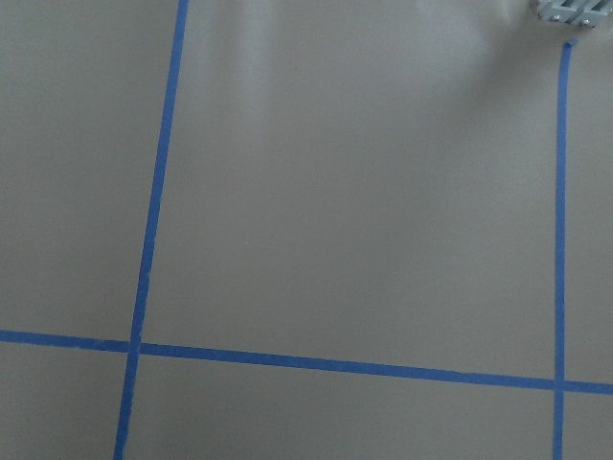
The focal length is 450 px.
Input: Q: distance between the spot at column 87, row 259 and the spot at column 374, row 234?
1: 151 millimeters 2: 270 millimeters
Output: 2
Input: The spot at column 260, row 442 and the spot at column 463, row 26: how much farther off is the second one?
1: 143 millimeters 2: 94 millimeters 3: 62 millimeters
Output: 3
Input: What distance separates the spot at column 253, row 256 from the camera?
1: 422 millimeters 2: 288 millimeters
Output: 1
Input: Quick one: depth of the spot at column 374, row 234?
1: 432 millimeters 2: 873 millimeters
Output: 1
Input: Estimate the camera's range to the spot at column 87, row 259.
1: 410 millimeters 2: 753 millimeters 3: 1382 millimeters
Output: 1
